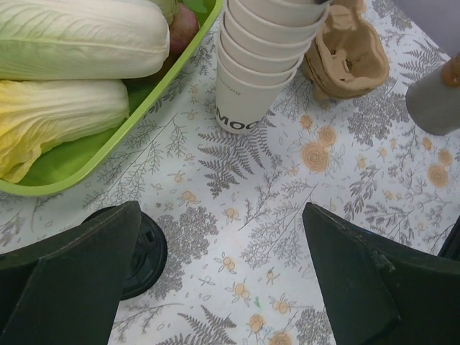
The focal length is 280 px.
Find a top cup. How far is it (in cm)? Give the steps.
Position in the image: (280, 12)
Edge pixels: (252, 11), (321, 15)
Span in the image = √((321 - 252)² + (15 - 11)²) = 69 px
Physical span ≈ 5.1 cm
Distance = focal length · physical span / span in the image = 280 · 5.1 / 69 = 20.7 cm
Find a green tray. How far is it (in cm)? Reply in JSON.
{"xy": [70, 162], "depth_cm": 33.6}
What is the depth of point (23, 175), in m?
0.264
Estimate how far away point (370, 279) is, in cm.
8.3
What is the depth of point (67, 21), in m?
0.226
